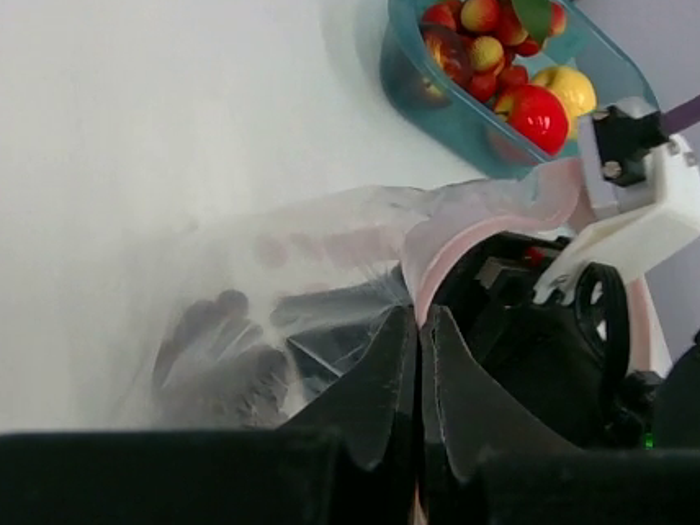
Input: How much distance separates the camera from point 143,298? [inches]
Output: 16.7in from the camera.
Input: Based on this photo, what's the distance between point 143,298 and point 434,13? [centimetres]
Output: About 40.5cm.
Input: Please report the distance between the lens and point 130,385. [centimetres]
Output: The camera is 40.1cm from point 130,385.
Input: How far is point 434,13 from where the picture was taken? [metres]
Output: The depth is 0.631m.
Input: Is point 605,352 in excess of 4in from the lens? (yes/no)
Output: yes
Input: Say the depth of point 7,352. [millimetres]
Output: It's roughly 374mm from the lens.
